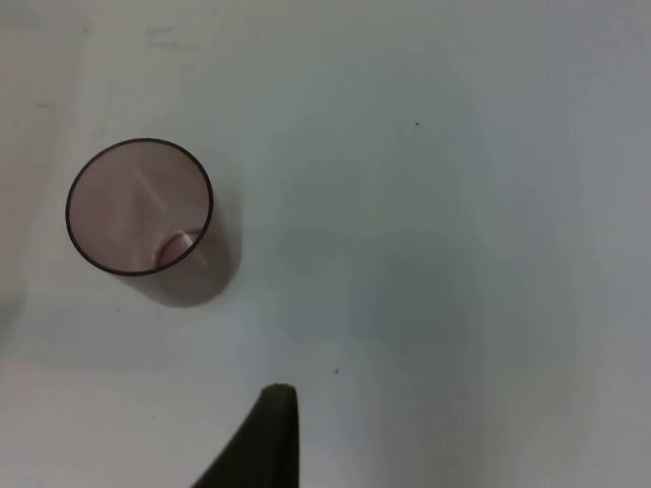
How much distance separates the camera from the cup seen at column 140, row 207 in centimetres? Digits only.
35.0
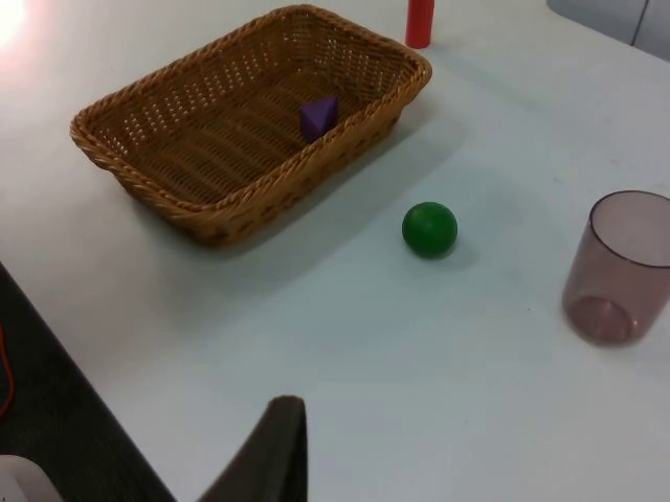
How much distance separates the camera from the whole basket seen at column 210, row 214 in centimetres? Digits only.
47.8
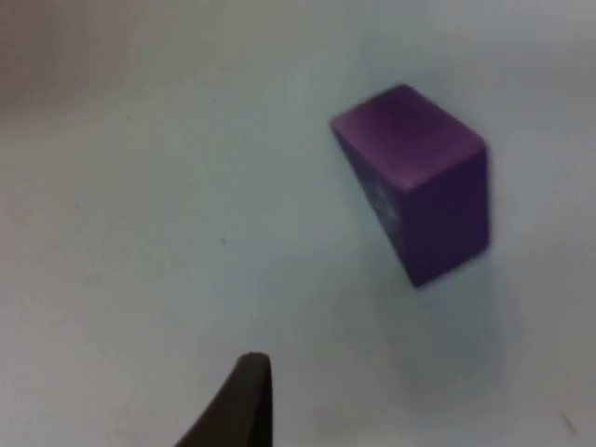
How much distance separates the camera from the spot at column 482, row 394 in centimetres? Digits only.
18.6
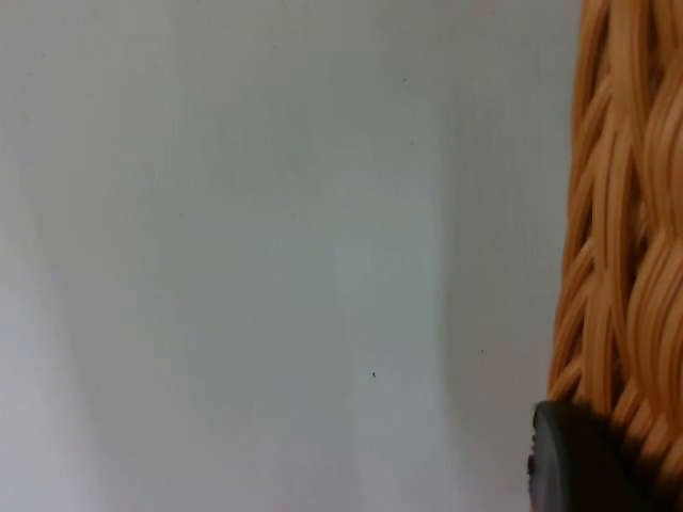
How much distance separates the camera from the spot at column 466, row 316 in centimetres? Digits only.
26.4
